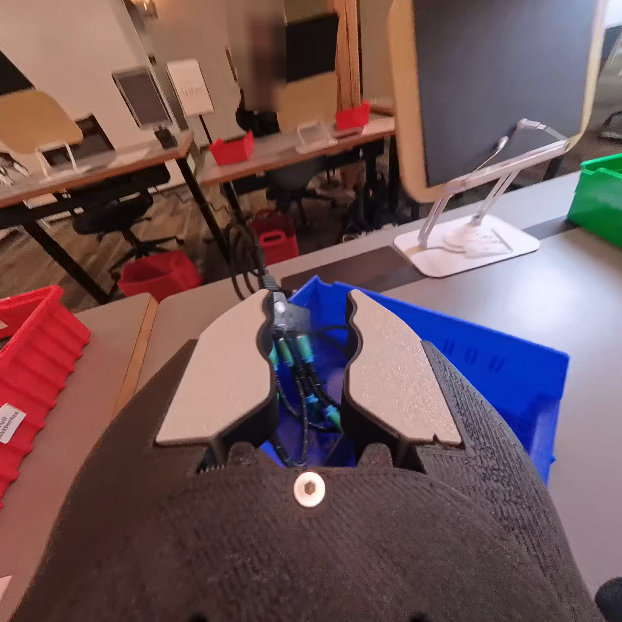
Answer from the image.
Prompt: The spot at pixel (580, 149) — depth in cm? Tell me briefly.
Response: Close to 246 cm.

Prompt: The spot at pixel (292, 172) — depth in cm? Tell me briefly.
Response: Close to 158 cm.

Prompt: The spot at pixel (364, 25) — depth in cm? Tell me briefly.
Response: Close to 357 cm.

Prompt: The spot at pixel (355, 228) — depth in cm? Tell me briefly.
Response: Close to 195 cm.

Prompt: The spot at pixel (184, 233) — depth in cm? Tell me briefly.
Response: Close to 275 cm.

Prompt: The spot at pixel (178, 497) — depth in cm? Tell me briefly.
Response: Close to 5 cm.

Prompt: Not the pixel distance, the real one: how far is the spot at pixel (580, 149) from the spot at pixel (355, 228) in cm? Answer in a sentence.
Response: The distance is about 243 cm.

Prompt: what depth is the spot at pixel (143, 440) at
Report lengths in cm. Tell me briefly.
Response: Looks like 6 cm.

